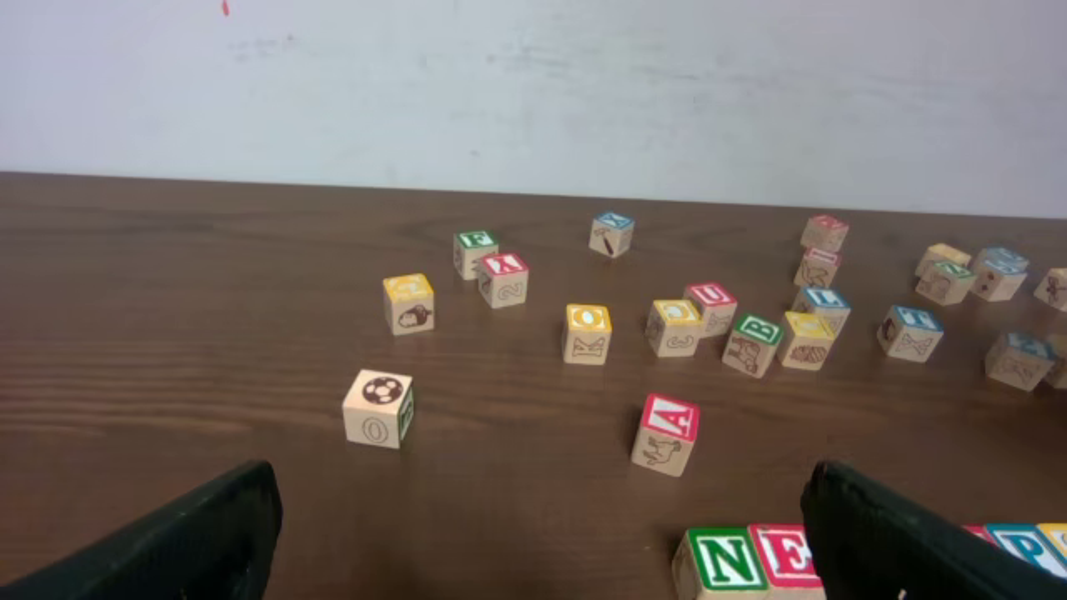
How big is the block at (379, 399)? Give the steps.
Real span: about 3.9 cm
Edges: (373, 443), (383, 372)
Span in pixels = sqrt((383 - 373)^2 + (443 - 372)^2) = 72 px
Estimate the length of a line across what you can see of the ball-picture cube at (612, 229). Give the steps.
Real span: about 3.9 cm
Edges: (607, 255), (615, 214)
Span in pixels = sqrt((615 - 607)^2 + (255 - 214)^2) = 42 px
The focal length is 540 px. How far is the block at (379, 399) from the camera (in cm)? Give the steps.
Distance = focal length * real span / span in pixels = 540 * 3.9 / 72 = 29.2 cm
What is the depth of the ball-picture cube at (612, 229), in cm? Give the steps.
Distance = focal length * real span / span in pixels = 540 * 3.9 / 42 = 50.1 cm
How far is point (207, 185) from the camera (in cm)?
55.7
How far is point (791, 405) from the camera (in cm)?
36.4
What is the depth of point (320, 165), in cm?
57.3
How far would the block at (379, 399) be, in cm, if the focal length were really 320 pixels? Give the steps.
Distance = focal length * real span / span in pixels = 320 * 3.9 / 72 = 17.3 cm
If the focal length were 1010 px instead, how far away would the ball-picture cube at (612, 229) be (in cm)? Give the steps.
Distance = focal length * real span / span in pixels = 1010 * 3.9 / 42 = 93.8 cm
